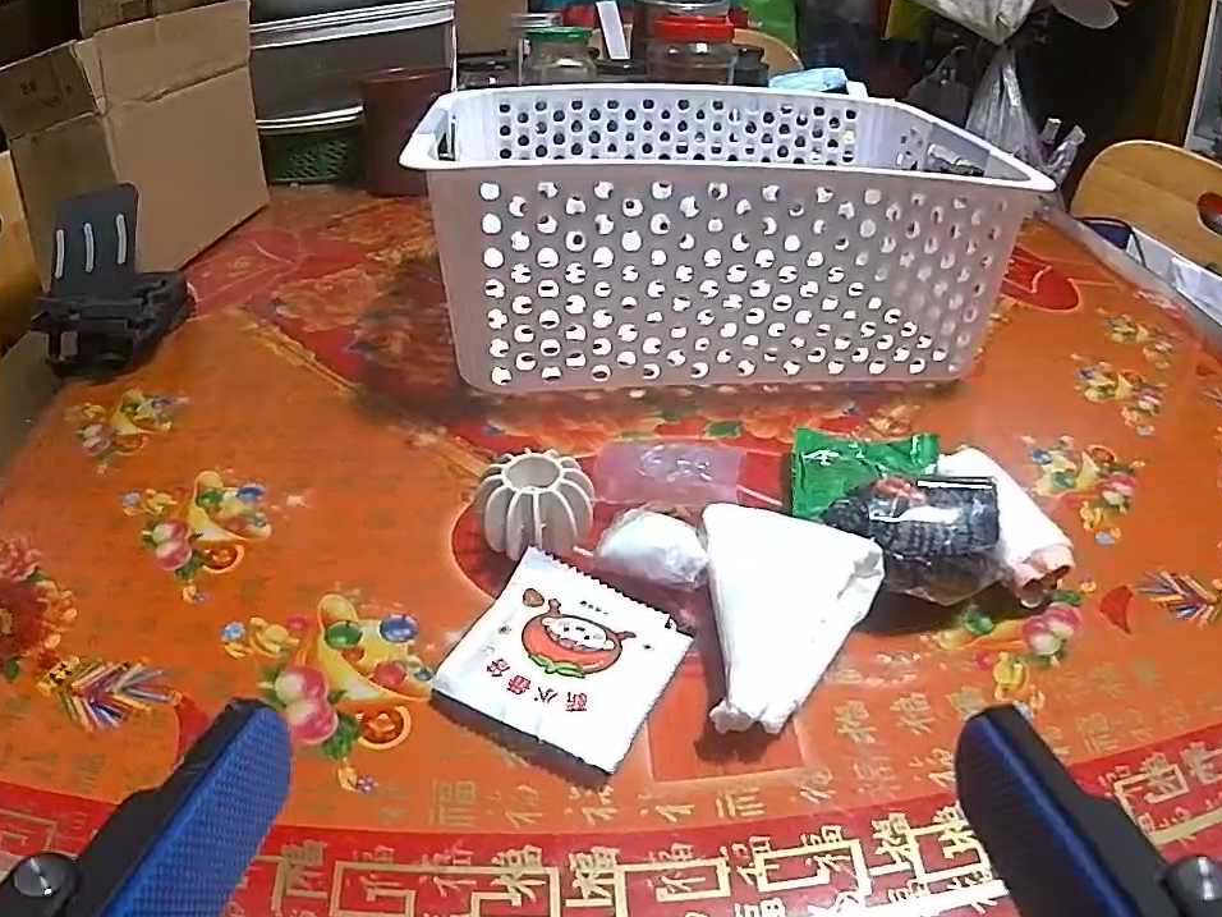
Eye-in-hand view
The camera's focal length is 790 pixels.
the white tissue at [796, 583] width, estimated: 2 inches
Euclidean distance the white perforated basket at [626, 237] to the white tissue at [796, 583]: 6 inches
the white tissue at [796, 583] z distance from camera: 9 inches
